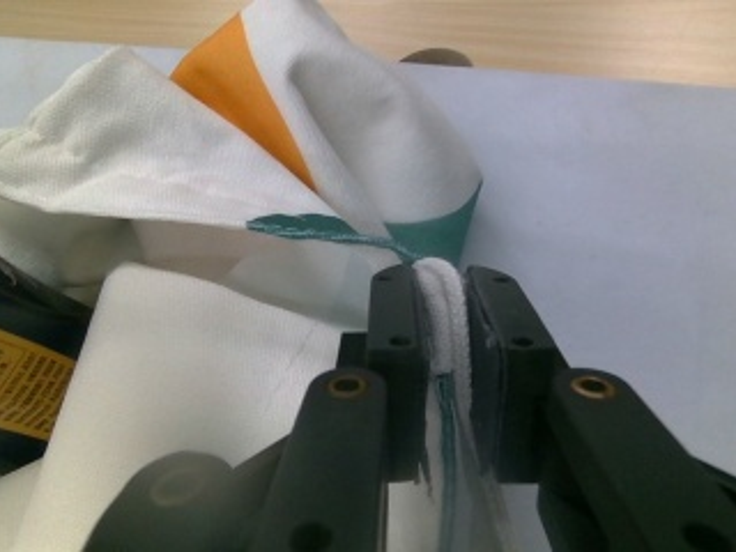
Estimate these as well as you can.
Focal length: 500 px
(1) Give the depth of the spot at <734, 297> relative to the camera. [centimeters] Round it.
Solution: Approx. 16 cm
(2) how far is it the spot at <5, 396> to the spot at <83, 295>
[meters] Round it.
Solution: Approx. 0.04 m
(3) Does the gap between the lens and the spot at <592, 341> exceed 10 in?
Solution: No
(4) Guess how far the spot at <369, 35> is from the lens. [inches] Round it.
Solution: Approx. 12 in
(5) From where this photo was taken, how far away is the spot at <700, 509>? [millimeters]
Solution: Approx. 47 mm
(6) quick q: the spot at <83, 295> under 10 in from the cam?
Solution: Yes
